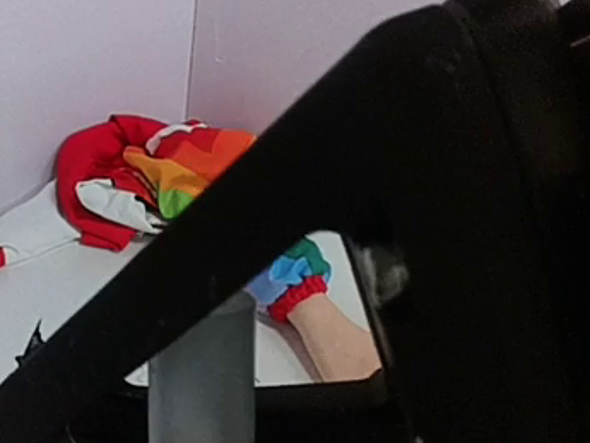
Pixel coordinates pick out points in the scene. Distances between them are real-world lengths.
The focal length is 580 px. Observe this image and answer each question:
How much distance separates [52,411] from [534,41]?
0.220ft

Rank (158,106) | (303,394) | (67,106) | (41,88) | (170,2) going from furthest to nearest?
(158,106) > (170,2) > (67,106) > (41,88) > (303,394)

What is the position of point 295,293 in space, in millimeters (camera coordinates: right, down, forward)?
(0, 68, 550)

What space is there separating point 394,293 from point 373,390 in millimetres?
61

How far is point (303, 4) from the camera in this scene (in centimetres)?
70.3

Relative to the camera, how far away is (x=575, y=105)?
46mm

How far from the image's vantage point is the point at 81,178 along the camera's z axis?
25.29 inches

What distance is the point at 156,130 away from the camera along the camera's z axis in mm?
731

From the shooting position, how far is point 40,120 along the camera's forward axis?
0.640 metres

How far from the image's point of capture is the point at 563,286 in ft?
0.149

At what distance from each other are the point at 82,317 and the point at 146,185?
23.65 inches

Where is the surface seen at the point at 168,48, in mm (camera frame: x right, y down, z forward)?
(-174, -245, 784)

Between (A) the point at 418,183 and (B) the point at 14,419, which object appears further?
(B) the point at 14,419

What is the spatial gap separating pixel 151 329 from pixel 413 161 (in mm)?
32

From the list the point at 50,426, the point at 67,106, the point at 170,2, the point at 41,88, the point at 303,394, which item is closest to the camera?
the point at 50,426

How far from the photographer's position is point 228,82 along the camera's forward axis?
31.81 inches

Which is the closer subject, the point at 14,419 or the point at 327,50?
the point at 14,419

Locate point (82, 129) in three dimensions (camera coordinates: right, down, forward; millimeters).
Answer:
(-268, -120, 702)

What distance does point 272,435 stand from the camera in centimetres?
10.0

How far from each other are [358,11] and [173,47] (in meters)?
0.277

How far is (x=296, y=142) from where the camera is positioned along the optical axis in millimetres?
50
